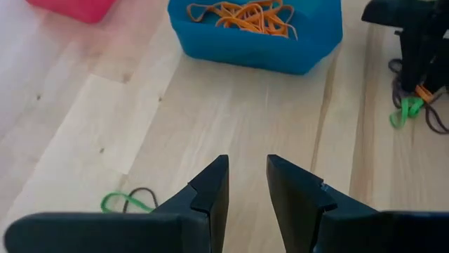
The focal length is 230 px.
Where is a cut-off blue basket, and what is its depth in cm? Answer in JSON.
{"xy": [231, 46], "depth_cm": 25.3}
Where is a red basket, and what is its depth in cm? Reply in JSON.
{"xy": [88, 10], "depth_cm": 27.8}
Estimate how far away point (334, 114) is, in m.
0.280
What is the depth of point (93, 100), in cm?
26.2
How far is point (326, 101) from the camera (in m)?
0.285
